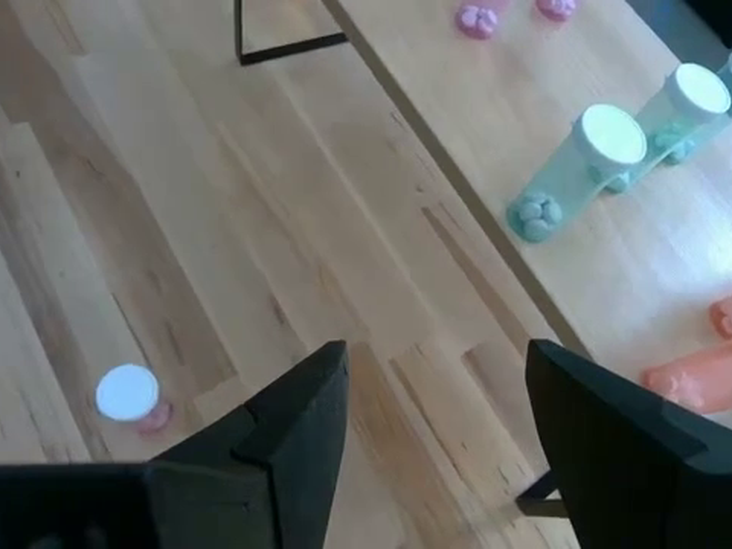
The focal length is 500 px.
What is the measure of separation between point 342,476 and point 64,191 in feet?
0.848

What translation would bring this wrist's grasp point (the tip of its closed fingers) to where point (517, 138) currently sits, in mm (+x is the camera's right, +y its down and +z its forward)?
(58, -87, 133)

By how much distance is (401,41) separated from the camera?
252 mm

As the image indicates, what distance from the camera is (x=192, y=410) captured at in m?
0.299

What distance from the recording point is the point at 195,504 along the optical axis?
0.139ft

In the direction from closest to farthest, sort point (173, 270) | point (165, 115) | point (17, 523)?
1. point (17, 523)
2. point (173, 270)
3. point (165, 115)

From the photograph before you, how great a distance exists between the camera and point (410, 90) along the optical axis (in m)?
0.239

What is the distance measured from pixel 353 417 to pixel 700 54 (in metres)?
2.509

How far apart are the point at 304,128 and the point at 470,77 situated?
0.593ft

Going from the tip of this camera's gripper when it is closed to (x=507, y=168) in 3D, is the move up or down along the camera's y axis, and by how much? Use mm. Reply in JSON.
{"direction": "up", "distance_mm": 69}

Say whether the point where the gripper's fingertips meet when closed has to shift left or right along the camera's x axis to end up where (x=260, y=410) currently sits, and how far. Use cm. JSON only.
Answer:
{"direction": "left", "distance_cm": 3.3}

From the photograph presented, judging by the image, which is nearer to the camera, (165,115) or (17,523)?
(17,523)

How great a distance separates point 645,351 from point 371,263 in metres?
0.202

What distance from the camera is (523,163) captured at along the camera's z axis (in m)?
0.234

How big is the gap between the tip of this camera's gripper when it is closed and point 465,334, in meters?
0.256

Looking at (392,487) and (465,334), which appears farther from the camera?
(465,334)

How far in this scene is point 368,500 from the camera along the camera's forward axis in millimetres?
299

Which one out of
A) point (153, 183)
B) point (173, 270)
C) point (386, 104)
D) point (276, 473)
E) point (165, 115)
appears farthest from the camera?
point (386, 104)

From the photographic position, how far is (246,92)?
40.2 centimetres

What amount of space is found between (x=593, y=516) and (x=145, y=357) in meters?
0.285

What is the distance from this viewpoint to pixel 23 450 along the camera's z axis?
274mm

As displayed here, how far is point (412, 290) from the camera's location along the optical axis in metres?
0.362

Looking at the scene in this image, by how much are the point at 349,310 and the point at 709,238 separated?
219 millimetres

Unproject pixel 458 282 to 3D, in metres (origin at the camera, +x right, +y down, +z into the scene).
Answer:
(0.071, 0.006, 0.373)

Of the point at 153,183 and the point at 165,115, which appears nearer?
the point at 153,183

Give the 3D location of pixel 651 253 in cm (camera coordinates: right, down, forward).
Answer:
(13.8, -1.0, 22.8)

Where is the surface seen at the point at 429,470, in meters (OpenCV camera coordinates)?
(0.041, 0.125, 0.313)
